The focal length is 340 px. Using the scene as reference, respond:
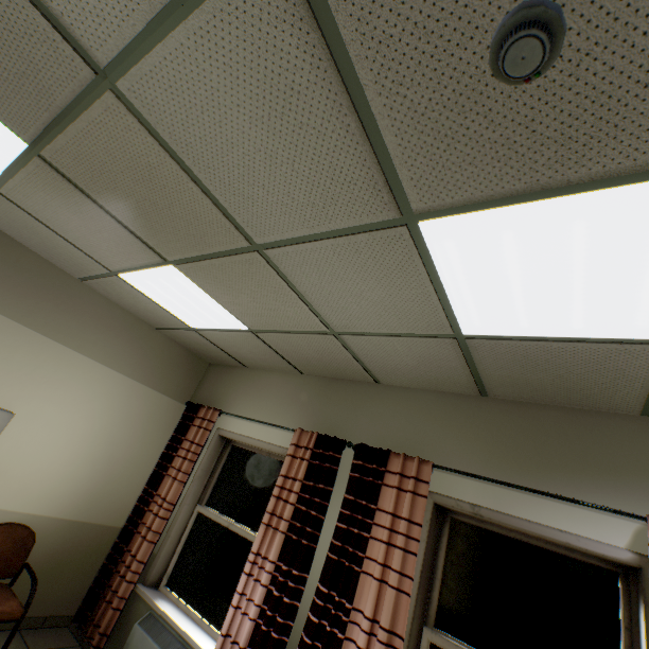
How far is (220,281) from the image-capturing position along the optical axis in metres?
2.69

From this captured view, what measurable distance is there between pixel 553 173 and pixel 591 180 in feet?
0.40

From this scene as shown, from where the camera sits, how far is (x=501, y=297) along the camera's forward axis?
1751 mm

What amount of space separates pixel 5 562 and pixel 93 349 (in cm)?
213

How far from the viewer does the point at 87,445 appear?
391cm

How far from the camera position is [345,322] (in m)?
2.57

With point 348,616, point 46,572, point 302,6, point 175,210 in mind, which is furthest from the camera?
point 46,572

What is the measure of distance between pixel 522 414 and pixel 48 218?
4.11 metres

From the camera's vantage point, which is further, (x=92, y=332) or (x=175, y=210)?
(x=92, y=332)

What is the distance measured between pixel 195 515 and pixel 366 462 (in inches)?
89.5

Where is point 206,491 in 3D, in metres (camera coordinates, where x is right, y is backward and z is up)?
(-1.41, -4.05, -2.00)

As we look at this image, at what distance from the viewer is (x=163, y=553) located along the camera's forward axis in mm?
3662

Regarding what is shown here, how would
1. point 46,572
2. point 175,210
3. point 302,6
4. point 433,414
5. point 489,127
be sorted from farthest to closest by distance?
1. point 46,572
2. point 433,414
3. point 175,210
4. point 489,127
5. point 302,6

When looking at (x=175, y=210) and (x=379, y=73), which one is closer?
(x=379, y=73)

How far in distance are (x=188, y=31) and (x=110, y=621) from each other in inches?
189

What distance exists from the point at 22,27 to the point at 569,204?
2.20 metres

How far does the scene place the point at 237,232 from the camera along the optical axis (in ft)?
6.75

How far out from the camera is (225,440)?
4.26 meters

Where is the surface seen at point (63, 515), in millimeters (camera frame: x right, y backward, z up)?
(-2863, -3728, -2102)

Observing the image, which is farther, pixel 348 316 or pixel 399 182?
pixel 348 316

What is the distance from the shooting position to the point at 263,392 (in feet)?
14.0

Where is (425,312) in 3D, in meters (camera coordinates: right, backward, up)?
(0.63, -2.09, 0.07)

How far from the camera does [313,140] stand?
1355 mm
